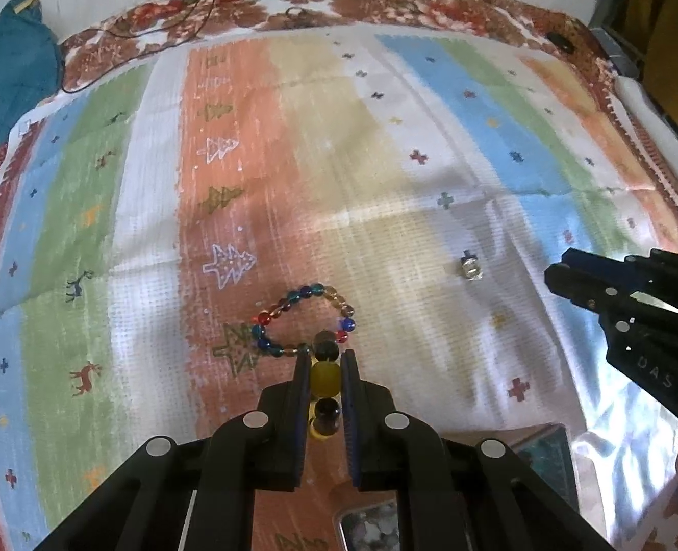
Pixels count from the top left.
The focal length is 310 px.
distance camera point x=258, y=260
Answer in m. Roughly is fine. 0.23
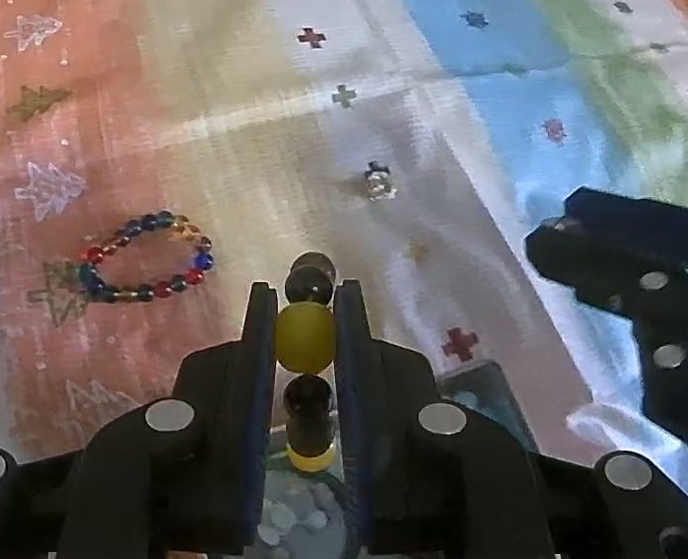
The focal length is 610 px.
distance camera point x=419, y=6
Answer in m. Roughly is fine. 0.43
